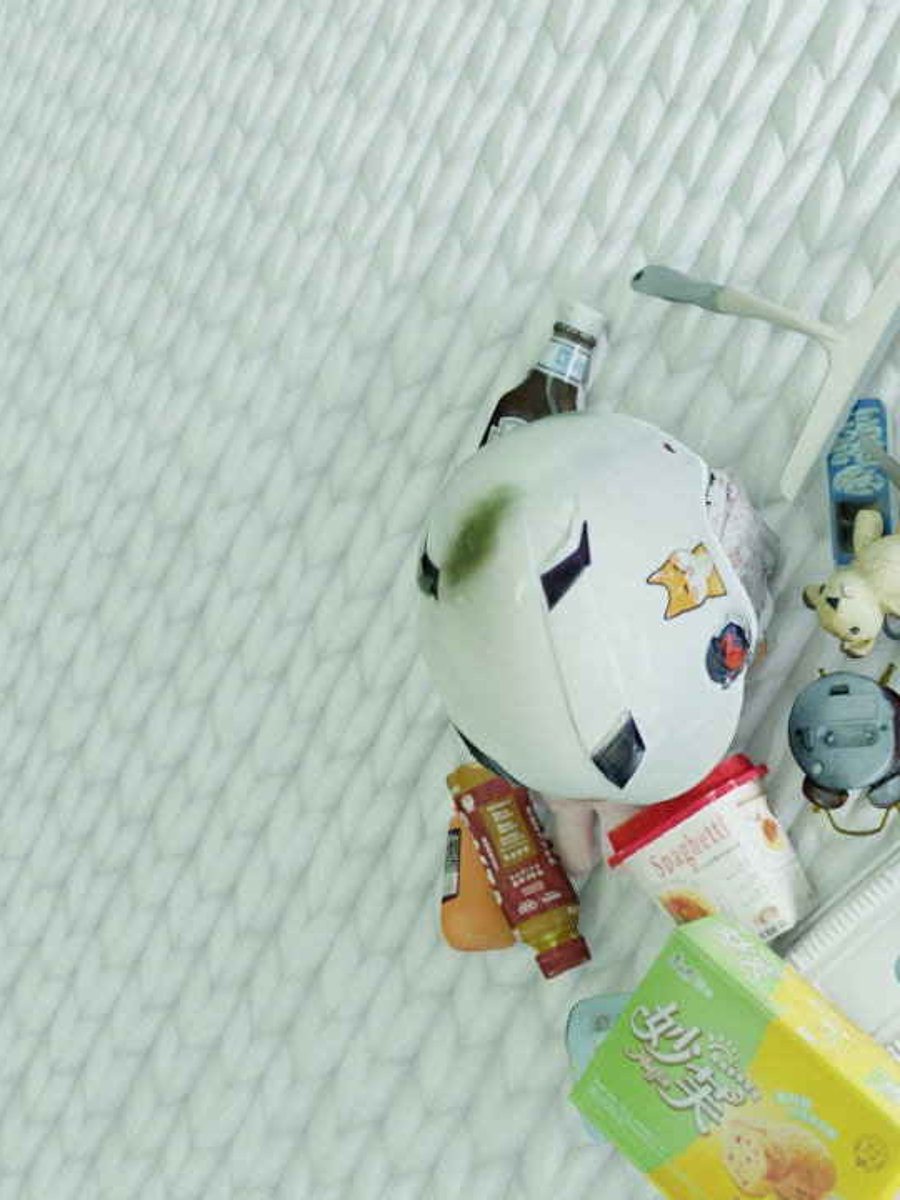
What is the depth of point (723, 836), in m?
1.041
